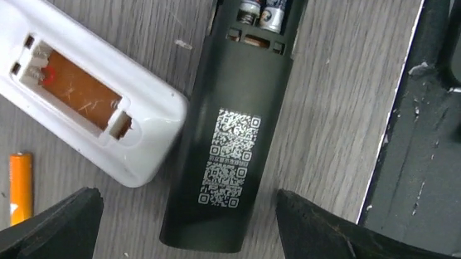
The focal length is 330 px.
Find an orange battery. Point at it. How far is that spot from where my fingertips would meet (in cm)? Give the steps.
Where the fingertips would meet: pixel (189, 196), depth ≈ 14.9 cm
Orange battery: pixel (21, 196), depth ≈ 16.9 cm
Forward = object depth − fingertip depth = 16.9 − 14.9 = 2.0 cm
Right of the fingertips ≈ -8.8 cm
Down from the fingertips ≈ 0.3 cm
Total distance = √(forward² + right² + down²) = √(2.0² + (-8.8)² + 0.3²) = 9.0 cm
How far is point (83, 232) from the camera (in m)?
0.125
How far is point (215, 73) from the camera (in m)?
0.130
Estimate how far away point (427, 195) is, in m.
0.142
